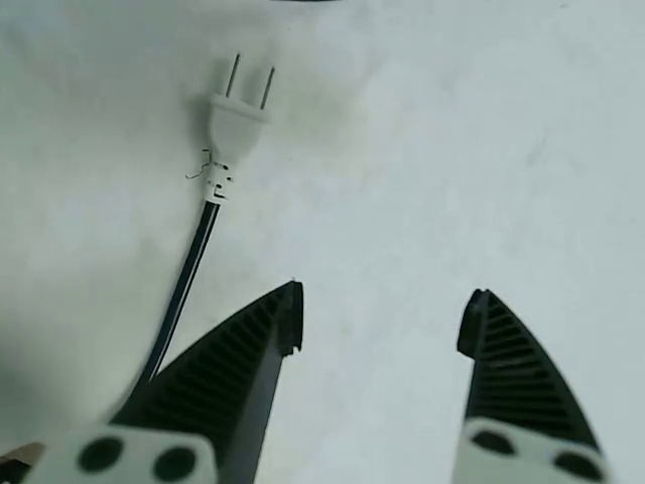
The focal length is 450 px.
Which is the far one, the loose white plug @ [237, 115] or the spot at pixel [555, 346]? The spot at pixel [555, 346].
